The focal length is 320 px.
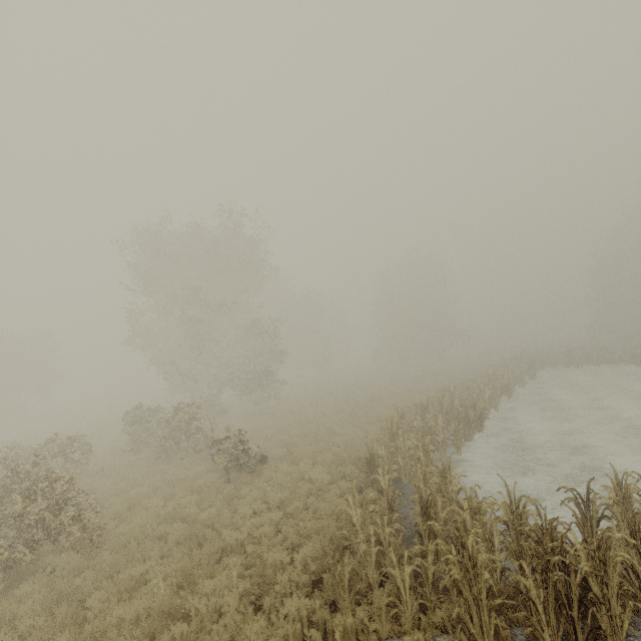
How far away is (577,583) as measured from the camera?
4.47 metres

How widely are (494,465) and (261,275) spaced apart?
2142 cm

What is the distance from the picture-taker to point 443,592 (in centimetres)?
611

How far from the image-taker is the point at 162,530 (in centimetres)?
955

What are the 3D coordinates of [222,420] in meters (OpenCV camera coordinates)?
(-7.58, 7.74, 24.89)

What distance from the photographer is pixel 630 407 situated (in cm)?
1788

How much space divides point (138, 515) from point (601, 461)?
53.4 ft

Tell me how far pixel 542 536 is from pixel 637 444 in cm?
1103

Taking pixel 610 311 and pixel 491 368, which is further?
pixel 610 311

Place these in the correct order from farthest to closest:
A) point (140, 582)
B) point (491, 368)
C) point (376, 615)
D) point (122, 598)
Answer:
1. point (491, 368)
2. point (140, 582)
3. point (122, 598)
4. point (376, 615)

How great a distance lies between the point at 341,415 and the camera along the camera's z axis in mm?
21078

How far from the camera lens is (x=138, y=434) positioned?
17.8 meters

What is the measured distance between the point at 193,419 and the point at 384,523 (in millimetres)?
12773

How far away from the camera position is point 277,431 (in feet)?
62.0

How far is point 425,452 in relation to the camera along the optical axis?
10.8 m

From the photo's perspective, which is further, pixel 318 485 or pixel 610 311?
pixel 610 311

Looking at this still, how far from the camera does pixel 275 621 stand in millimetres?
5758

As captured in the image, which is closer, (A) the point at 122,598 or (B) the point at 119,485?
(A) the point at 122,598

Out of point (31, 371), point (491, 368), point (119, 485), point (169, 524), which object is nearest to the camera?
point (169, 524)
